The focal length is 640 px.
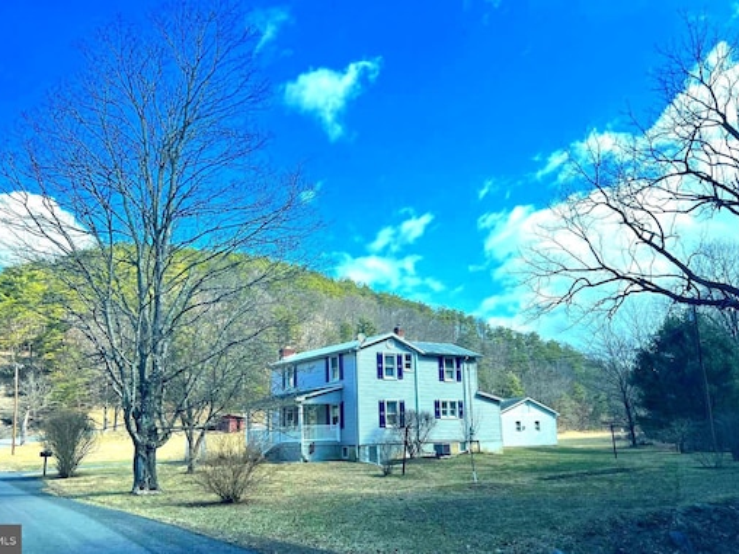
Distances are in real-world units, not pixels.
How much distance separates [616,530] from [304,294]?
14610 mm

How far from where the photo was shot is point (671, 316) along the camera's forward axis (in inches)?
1205

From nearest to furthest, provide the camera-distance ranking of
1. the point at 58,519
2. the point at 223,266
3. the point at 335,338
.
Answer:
1. the point at 58,519
2. the point at 223,266
3. the point at 335,338

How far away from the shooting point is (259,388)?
30.8m

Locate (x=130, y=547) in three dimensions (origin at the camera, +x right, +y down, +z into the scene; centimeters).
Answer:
(-308, 349, 838)

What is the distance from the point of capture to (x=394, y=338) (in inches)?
1412

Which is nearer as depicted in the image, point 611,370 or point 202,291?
point 202,291

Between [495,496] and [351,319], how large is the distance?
5785 cm

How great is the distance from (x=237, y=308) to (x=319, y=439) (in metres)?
16.4

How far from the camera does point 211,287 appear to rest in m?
19.6

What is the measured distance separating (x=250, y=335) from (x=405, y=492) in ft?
20.5

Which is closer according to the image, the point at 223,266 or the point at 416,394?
the point at 223,266

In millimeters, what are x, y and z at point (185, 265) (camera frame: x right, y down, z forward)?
(-5559, -349, 19604)

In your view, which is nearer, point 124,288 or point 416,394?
point 124,288

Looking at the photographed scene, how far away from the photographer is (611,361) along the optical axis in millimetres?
40422

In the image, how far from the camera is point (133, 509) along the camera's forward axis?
44.0ft

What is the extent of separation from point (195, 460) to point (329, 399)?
9.79m

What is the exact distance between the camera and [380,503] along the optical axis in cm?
1367

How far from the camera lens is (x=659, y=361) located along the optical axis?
30155 millimetres

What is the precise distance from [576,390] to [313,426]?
49.7m

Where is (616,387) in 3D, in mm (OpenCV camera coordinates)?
(17374, 7798, 44315)

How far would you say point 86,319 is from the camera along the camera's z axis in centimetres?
1892

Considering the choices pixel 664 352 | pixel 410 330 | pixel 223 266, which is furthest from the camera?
pixel 410 330
